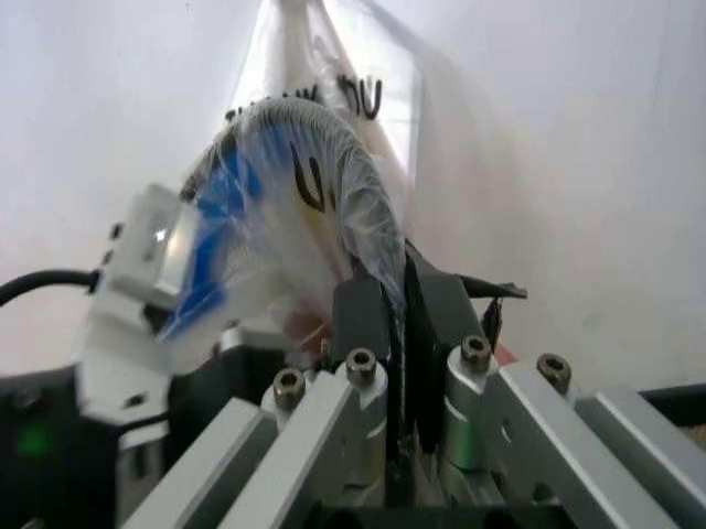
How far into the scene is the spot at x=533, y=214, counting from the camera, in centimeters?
about 45.2 centimeters

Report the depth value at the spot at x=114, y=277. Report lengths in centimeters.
about 14.3 centimeters

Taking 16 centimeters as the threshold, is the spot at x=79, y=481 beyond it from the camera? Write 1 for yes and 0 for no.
0

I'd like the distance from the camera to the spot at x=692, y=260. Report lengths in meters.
about 0.451 meters

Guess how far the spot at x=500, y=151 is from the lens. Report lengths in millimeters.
about 433 millimeters

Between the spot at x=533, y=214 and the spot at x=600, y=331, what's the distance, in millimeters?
about 170 millimeters

